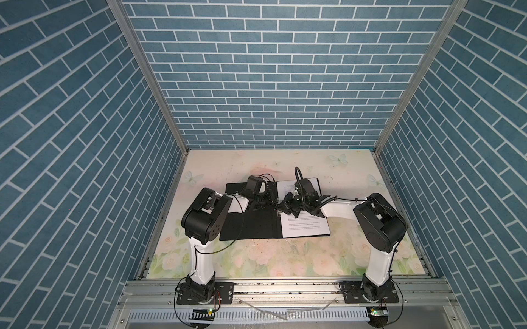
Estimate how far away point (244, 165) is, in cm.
116.5
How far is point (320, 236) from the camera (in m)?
0.89
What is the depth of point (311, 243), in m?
0.88
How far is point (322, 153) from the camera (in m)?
1.24
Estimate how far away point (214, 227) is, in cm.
52.9
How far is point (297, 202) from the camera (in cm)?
83.3
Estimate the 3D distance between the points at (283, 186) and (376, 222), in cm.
58.4
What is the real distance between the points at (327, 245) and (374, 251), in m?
0.33
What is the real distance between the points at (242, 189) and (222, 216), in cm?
28.6
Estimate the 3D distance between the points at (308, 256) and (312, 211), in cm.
24.3
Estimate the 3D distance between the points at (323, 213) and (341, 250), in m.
0.27
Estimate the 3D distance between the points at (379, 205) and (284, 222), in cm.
47.6
